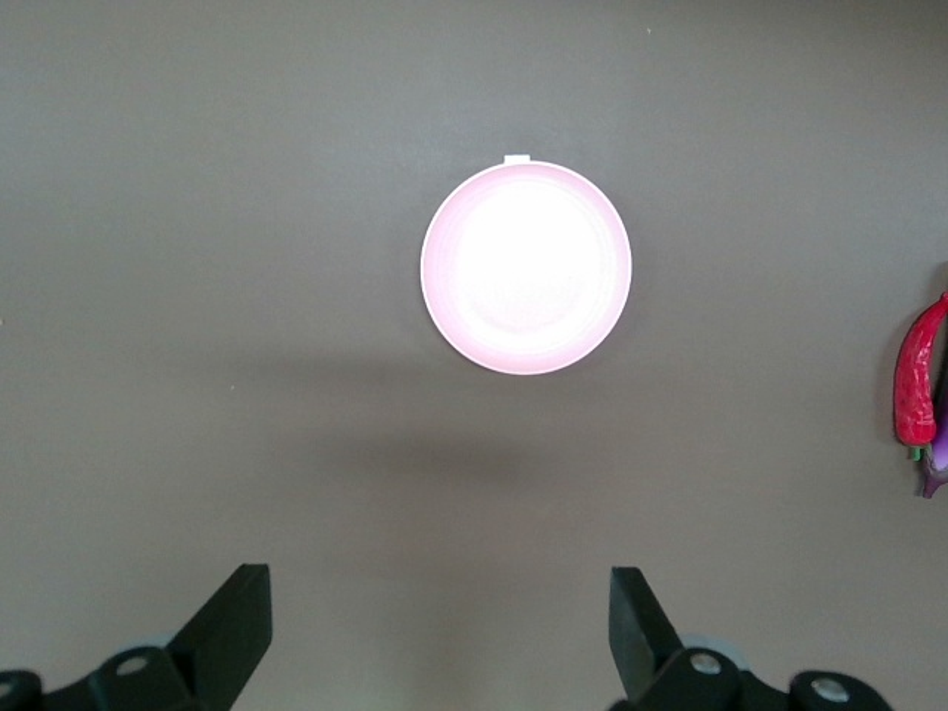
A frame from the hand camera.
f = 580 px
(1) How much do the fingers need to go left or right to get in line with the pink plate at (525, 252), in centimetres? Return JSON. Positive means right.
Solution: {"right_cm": 5.4}
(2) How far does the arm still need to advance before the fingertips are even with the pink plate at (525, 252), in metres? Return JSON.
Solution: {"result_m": 0.399}
